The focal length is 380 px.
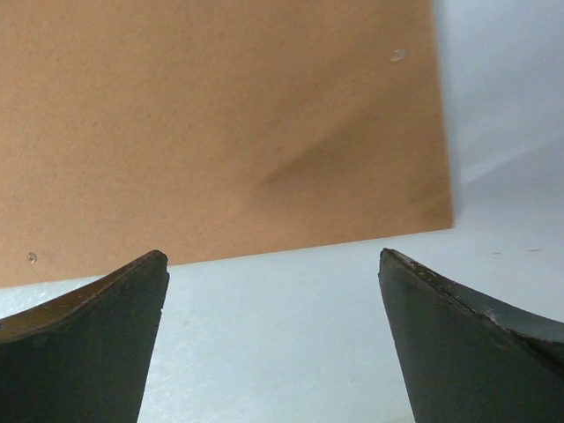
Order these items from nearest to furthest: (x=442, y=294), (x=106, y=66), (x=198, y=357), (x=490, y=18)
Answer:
(x=442, y=294), (x=490, y=18), (x=106, y=66), (x=198, y=357)

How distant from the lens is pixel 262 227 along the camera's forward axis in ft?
0.584

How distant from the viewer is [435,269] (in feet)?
0.560

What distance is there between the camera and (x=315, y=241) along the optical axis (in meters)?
0.176

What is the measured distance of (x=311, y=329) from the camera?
0.186 metres

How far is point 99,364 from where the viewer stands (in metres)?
0.090

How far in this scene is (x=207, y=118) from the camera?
6.70 inches

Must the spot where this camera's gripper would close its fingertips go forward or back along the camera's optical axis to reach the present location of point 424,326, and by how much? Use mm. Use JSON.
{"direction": "back", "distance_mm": 44}

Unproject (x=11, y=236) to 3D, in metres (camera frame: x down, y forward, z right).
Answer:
(0.014, 0.199, -0.146)

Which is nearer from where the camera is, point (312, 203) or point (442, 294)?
point (442, 294)

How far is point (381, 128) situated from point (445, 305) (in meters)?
0.090

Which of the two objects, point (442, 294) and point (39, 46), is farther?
point (39, 46)

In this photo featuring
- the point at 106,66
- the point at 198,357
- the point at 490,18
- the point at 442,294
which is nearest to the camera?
the point at 442,294

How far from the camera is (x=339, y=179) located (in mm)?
168

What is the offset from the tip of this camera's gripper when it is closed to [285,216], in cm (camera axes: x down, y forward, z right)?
(-1.6, 2.6, 0.5)

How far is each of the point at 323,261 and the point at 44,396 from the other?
0.126 metres

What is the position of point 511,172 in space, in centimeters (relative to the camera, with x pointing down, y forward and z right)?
(-1.6, 15.8, 9.5)

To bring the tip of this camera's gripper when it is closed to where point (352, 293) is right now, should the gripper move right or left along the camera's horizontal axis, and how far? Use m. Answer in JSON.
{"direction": "right", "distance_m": 0.037}

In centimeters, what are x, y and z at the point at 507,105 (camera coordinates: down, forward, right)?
(-4.2, 15.2, 9.0)

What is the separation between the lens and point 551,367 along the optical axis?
0.058m

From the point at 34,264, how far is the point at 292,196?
0.146 meters

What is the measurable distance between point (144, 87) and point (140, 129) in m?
0.019

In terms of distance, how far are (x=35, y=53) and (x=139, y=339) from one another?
0.148 m

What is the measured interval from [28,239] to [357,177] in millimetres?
174

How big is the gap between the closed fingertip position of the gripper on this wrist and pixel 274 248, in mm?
30

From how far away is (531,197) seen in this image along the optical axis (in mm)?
159
